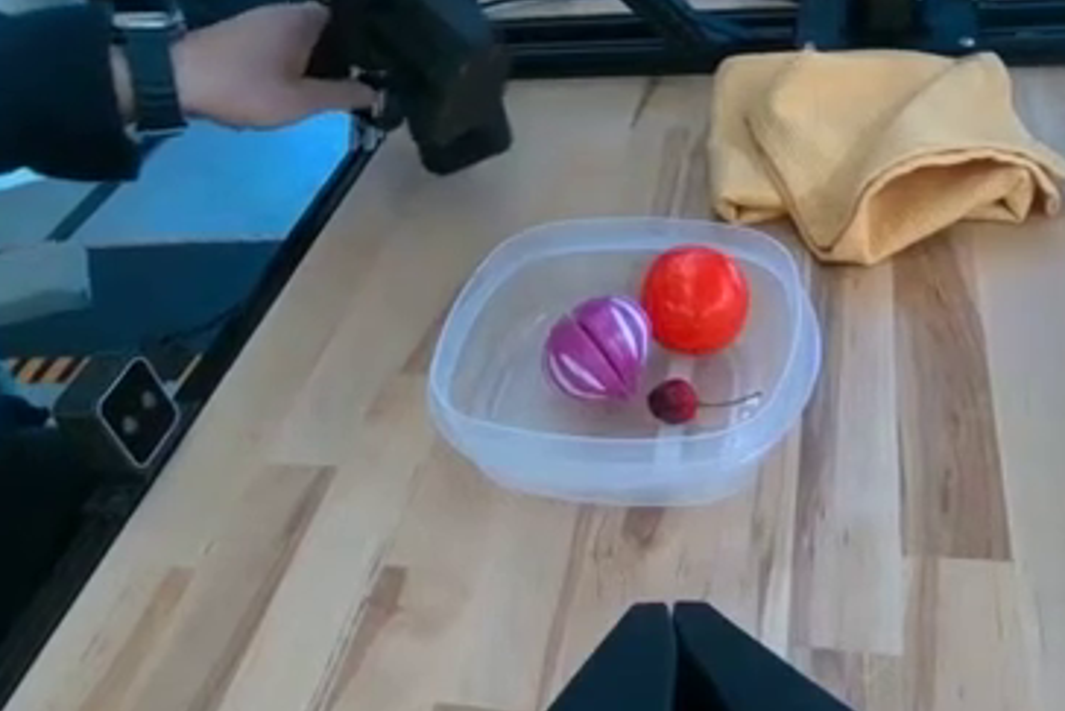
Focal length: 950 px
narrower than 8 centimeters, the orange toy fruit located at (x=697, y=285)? yes
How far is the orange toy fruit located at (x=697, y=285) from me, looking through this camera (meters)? 0.460 meters
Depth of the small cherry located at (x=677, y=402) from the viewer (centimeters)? 44.7 centimeters
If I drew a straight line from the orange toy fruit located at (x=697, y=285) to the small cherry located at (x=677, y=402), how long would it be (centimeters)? 6.0 centimeters
